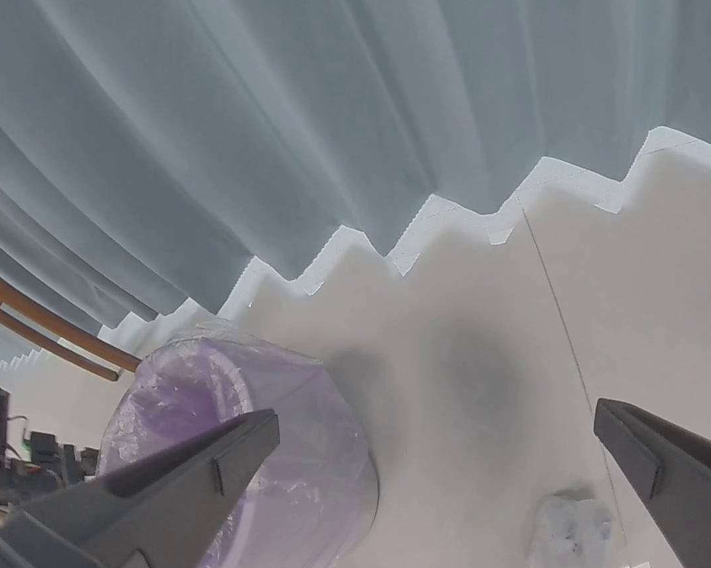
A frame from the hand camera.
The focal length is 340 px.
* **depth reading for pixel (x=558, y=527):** 267 millimetres
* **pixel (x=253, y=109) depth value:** 454 millimetres
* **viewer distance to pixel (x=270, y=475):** 217 millimetres
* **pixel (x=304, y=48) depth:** 325 millimetres
